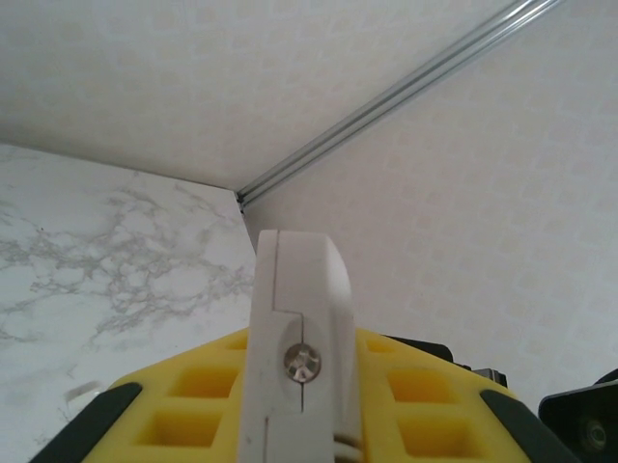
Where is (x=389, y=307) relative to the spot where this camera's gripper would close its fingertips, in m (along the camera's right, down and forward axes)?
(0.158, 0.121, 0.638)

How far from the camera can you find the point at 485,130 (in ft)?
2.19

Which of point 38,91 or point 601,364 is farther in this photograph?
point 601,364

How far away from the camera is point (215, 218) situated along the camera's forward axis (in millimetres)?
768

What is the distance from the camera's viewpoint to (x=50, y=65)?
1.394ft

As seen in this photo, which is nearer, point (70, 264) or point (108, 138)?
point (70, 264)

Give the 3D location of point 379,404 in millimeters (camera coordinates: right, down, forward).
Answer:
(11, 28, 60)

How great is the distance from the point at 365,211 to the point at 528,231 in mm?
294

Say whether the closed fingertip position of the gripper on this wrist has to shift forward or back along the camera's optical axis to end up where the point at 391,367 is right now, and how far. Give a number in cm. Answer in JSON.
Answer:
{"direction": "back", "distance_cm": 2.6}

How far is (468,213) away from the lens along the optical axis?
2.209 feet

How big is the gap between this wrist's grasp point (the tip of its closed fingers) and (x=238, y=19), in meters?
0.47

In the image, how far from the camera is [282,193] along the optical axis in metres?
0.89

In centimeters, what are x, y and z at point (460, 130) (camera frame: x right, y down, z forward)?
(28.0, -18.2, 69.1)

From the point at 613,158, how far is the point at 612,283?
0.19 m

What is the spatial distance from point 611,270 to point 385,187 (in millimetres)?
387

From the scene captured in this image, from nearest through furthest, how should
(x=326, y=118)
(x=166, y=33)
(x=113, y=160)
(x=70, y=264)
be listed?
(x=166, y=33) < (x=70, y=264) < (x=113, y=160) < (x=326, y=118)

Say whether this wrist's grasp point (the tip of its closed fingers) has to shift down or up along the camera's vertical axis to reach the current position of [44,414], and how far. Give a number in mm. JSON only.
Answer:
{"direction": "down", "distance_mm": 162}

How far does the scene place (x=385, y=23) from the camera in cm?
55.9

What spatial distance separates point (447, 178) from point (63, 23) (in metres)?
0.61

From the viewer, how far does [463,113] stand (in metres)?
0.69

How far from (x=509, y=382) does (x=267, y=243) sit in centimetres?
70.1

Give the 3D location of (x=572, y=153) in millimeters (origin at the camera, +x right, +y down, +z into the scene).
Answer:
(426, -123, 602)

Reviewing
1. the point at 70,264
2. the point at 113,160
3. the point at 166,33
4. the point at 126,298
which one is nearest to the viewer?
the point at 166,33

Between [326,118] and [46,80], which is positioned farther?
[326,118]

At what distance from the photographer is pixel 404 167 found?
2.424 ft

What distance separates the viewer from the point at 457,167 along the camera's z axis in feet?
2.26

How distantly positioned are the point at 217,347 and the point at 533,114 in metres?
0.72
